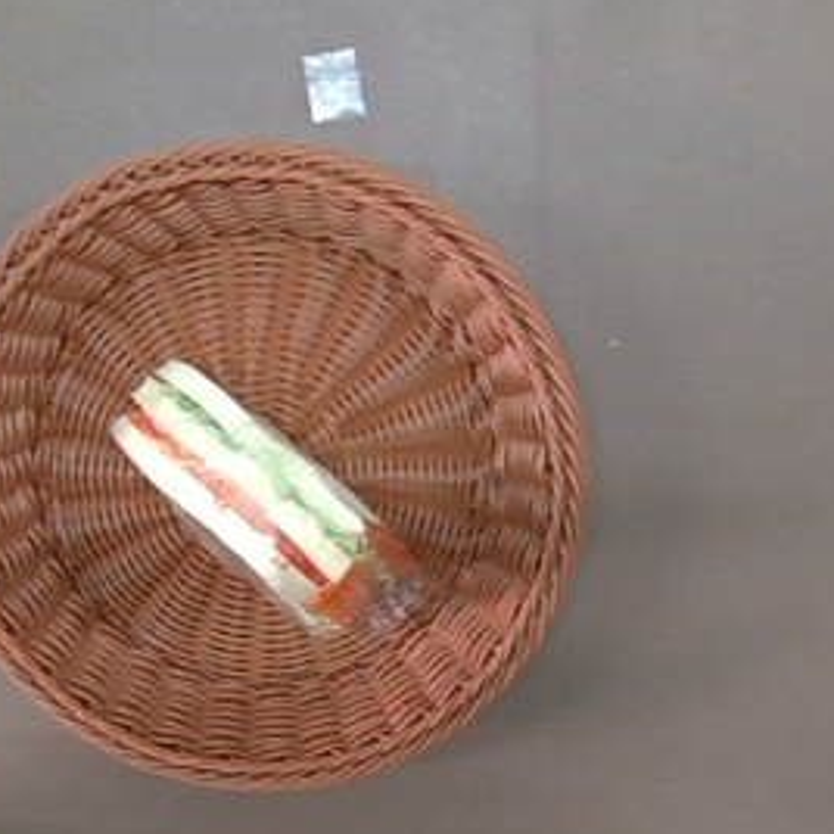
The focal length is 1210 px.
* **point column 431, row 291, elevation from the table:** 1.9 centimeters
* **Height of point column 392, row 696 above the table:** 3.3 centimeters
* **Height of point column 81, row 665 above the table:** 3.6 centimeters
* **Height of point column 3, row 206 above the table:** 0.0 centimeters
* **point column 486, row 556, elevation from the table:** 2.3 centimeters
